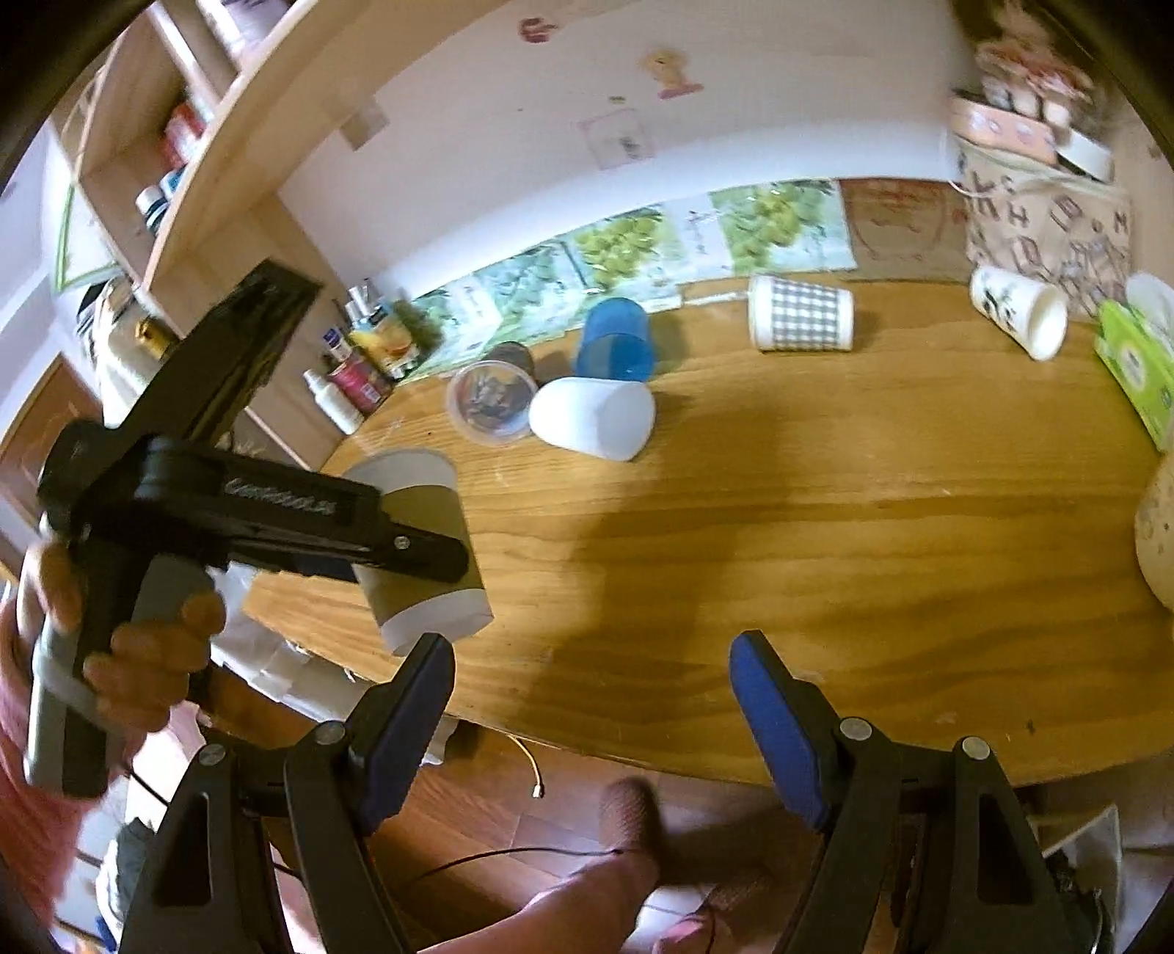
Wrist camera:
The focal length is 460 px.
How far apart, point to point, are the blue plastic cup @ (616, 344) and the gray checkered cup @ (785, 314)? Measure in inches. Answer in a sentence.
I'd say 5.8 inches.
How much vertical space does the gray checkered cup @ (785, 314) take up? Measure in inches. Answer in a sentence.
It's 2.4 inches tall.
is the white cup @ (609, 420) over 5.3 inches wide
no
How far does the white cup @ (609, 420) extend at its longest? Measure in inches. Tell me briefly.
3.9 inches end to end.
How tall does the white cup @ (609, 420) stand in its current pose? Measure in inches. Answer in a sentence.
Its top is 2.3 inches up.
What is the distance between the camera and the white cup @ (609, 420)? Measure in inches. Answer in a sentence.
That's 12.5 inches.
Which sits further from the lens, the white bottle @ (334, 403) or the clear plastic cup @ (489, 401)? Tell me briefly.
The white bottle, I'd say.
